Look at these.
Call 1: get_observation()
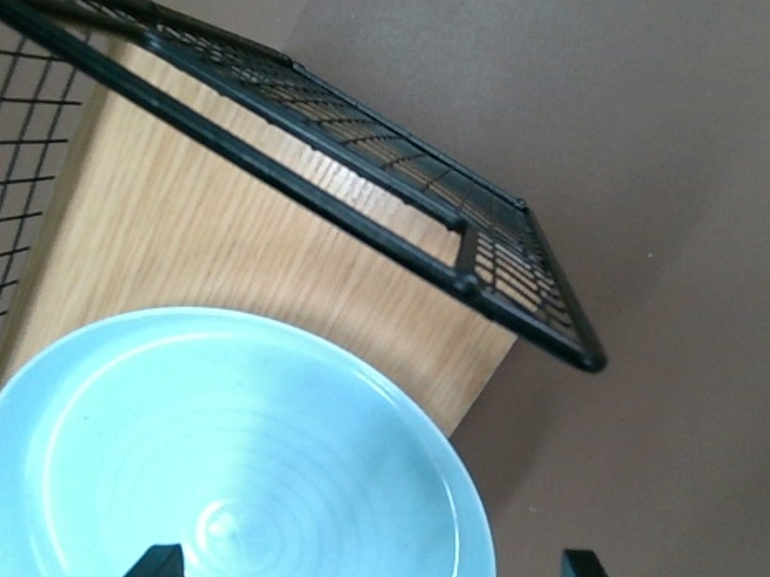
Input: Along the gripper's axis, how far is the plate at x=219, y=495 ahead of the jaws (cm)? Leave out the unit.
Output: 6
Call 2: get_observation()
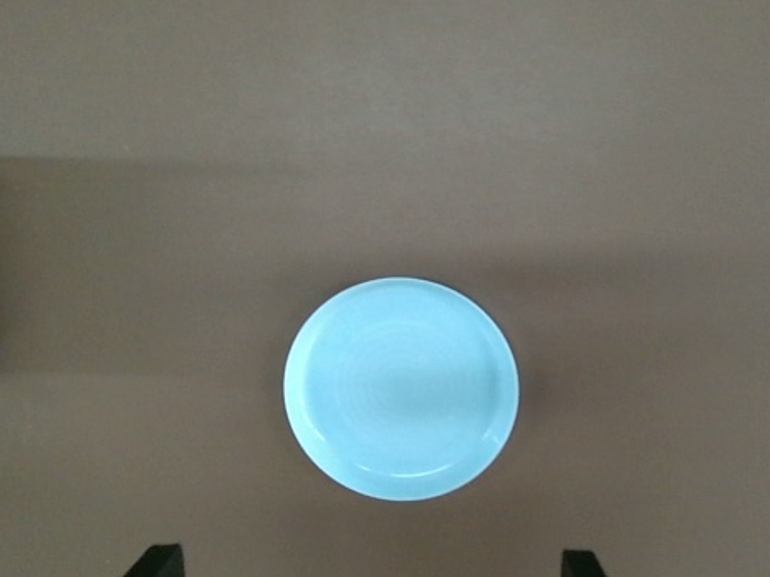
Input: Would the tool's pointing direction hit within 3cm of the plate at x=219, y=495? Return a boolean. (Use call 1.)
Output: False
